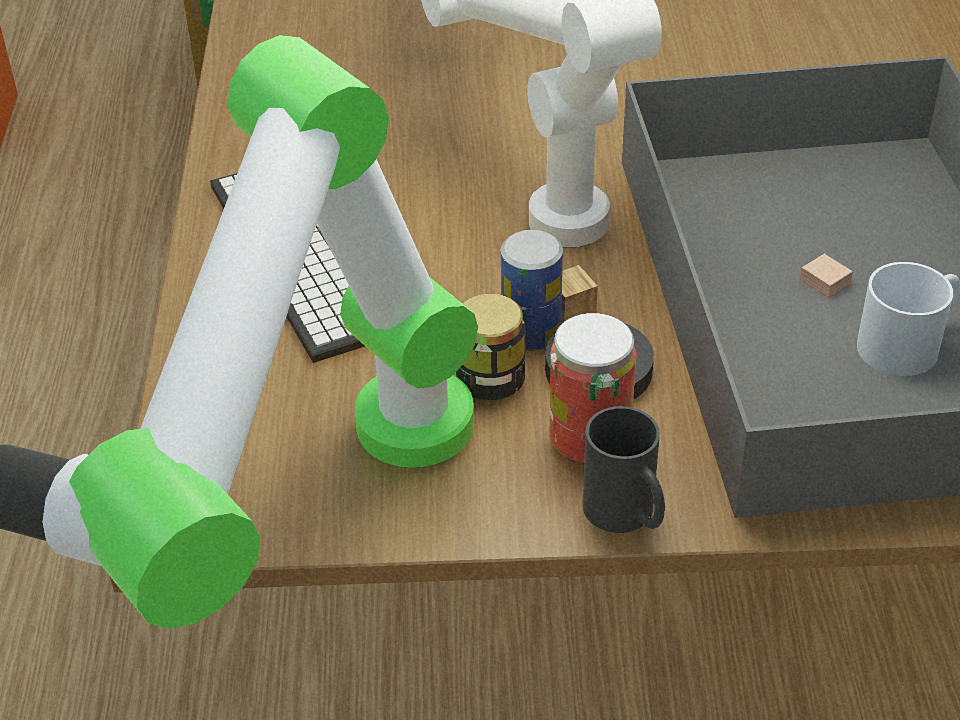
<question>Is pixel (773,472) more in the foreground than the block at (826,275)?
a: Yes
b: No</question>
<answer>a</answer>
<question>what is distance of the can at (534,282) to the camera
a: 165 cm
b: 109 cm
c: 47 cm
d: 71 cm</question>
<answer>a</answer>
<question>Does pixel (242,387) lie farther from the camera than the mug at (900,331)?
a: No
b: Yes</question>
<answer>a</answer>
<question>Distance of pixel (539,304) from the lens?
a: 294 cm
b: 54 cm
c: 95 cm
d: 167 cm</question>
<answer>d</answer>
